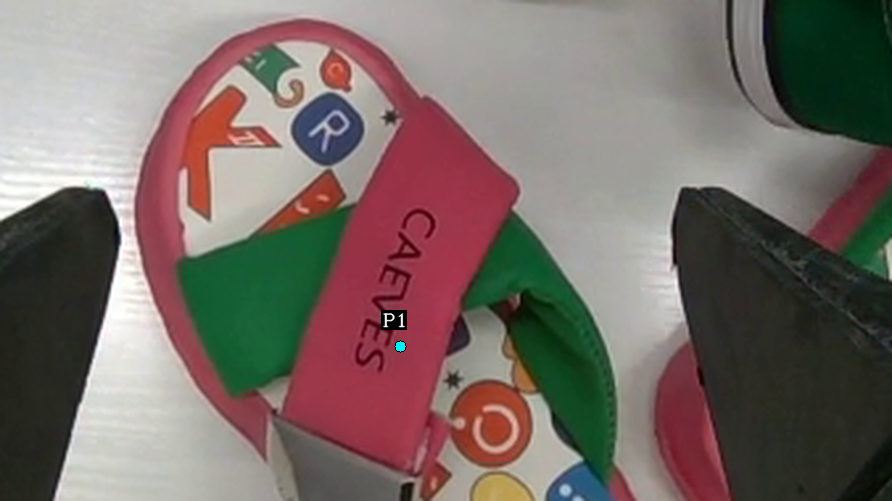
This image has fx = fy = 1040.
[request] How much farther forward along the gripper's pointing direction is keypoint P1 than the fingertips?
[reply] 43 millimetres
